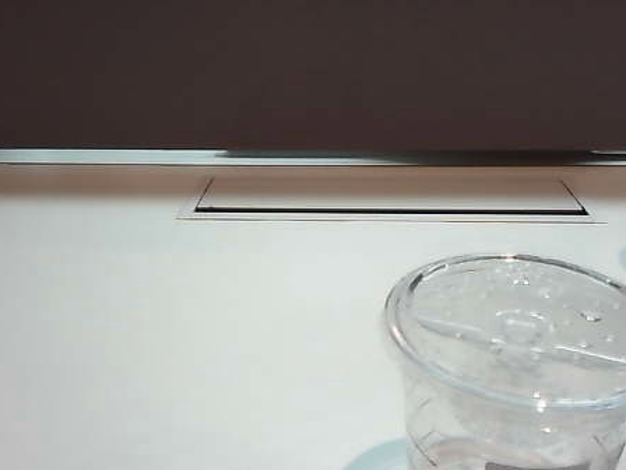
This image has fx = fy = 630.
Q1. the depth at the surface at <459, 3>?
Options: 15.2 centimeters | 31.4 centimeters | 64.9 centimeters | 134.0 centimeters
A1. 64.9 centimeters

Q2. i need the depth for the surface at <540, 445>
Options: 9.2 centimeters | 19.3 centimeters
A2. 19.3 centimeters

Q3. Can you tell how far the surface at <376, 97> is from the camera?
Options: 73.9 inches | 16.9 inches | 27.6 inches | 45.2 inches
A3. 27.6 inches

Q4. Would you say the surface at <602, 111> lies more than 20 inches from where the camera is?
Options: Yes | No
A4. Yes

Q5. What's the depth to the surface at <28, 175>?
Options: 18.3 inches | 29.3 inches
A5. 29.3 inches

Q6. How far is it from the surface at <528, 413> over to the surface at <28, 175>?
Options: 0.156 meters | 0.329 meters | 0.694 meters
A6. 0.694 meters

